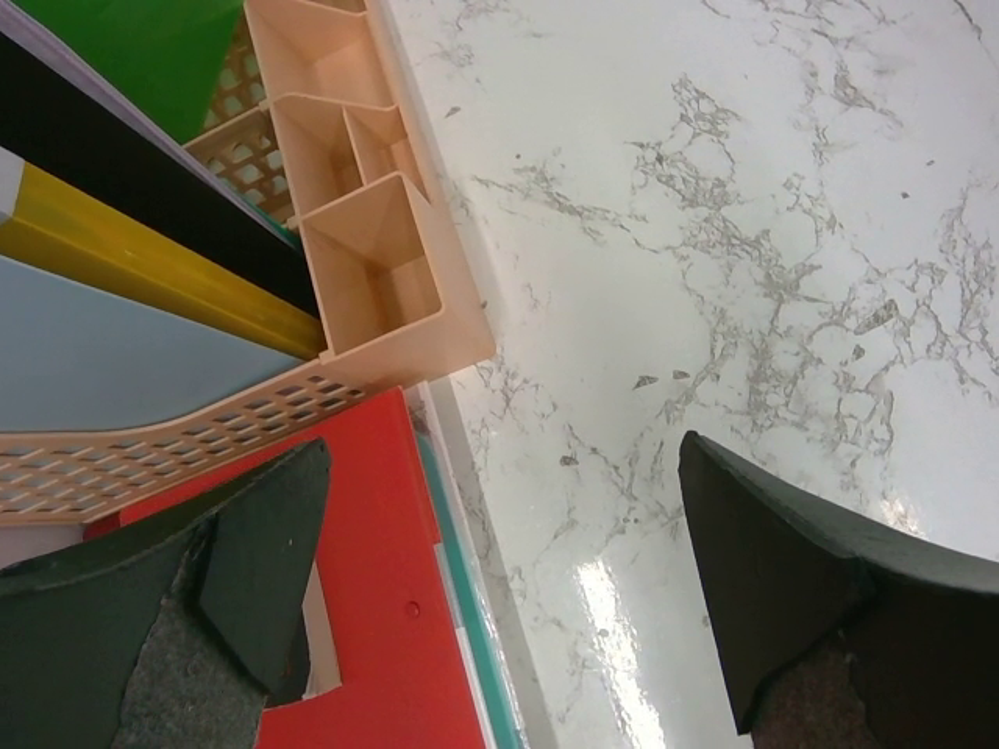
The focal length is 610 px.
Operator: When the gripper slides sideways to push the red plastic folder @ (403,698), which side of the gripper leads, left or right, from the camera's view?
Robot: left
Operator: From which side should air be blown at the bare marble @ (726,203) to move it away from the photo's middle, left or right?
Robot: left
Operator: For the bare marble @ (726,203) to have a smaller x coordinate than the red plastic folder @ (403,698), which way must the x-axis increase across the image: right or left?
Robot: left
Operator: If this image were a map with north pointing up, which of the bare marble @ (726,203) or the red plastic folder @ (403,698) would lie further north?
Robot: the bare marble
